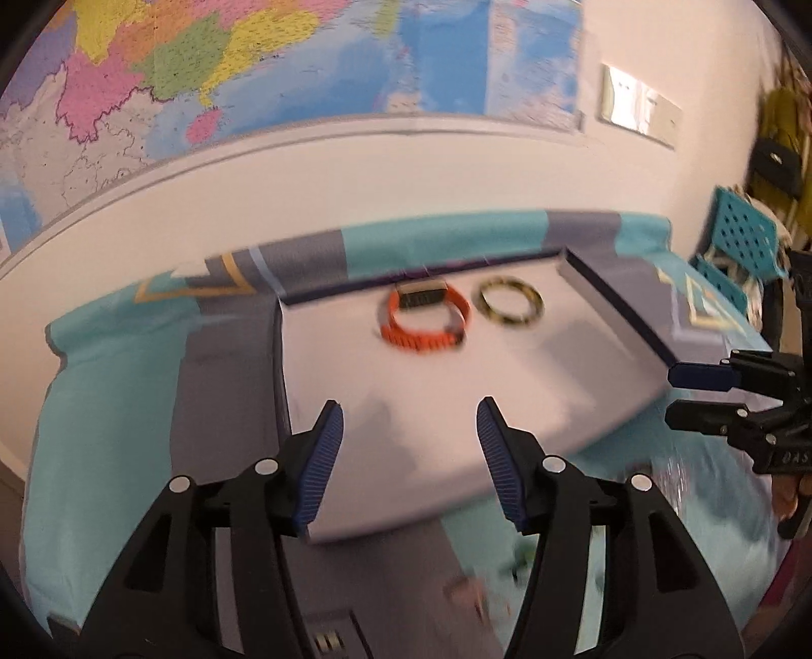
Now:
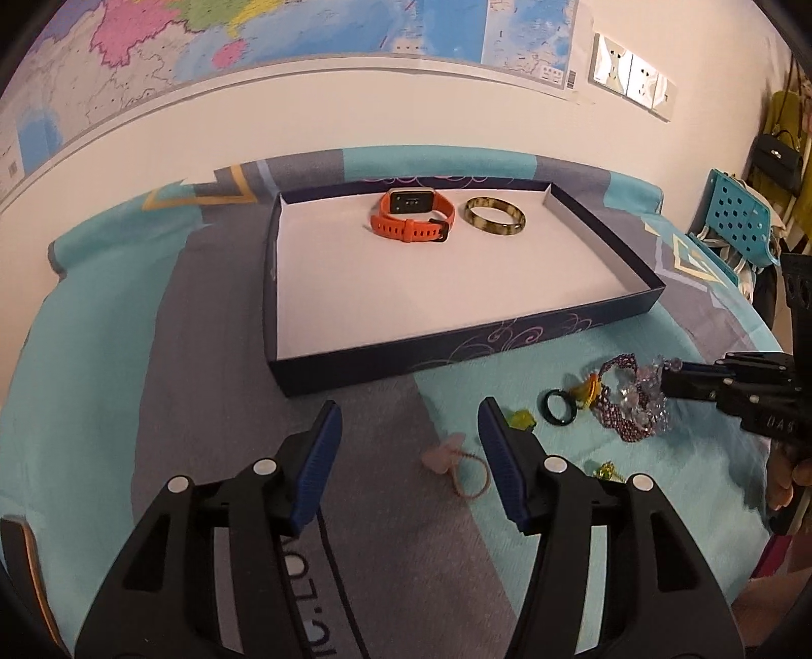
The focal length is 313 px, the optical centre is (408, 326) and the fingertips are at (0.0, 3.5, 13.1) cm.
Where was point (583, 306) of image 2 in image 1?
[605, 426]
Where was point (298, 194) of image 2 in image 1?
[299, 297]
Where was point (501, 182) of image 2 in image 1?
[514, 254]
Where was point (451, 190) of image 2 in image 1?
[463, 274]
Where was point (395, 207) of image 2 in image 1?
[404, 304]
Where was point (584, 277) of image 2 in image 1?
[604, 368]
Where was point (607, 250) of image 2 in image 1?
[624, 326]
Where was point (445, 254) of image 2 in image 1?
[463, 361]
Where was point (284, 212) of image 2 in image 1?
[285, 318]
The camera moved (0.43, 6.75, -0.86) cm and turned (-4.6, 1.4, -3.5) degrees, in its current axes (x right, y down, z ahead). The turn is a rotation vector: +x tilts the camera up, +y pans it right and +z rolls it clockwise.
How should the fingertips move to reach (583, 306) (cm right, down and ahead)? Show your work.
In image 1: (605, 426)
Lens distortion: too large to triangulate
Estimated depth ≈ 16.8 cm
Right of the camera ≈ 10.6 cm
Down from the camera ≈ -1.2 cm
From the fingertips = (right, down, depth) − fingertips = (10.6, -1.2, 16.8) − (0.0, 3.5, 13.1) = (10.6, -4.7, 3.7) cm
Between the fingers? no
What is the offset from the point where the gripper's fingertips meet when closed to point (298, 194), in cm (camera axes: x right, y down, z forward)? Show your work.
In image 1: (299, 297)
Lens distortion: too large to triangulate
Estimated depth ≈ 24.7 cm
Right of the camera ≈ -9.7 cm
Down from the camera ≈ -11.6 cm
From the fingertips = (right, down, depth) − fingertips = (-9.7, -11.6, 24.7) − (0.0, 3.5, 13.1) = (-9.7, -15.1, 11.6) cm
Between the fingers? no
